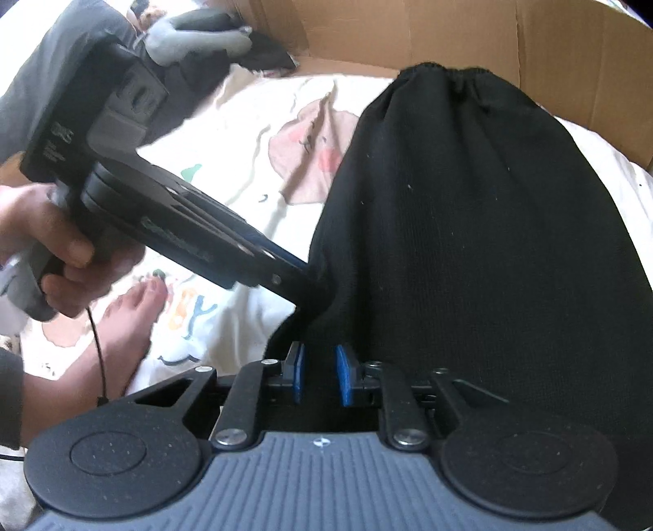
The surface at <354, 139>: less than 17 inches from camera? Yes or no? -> Yes.
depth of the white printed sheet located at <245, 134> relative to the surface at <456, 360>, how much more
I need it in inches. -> 9.3 inches.
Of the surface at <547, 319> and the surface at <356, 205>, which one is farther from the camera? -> The surface at <356, 205>.
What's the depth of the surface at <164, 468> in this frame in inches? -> 1.7 inches.
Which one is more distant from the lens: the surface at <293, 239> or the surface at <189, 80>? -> The surface at <189, 80>.
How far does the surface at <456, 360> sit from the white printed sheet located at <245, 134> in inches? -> 16.3 inches.
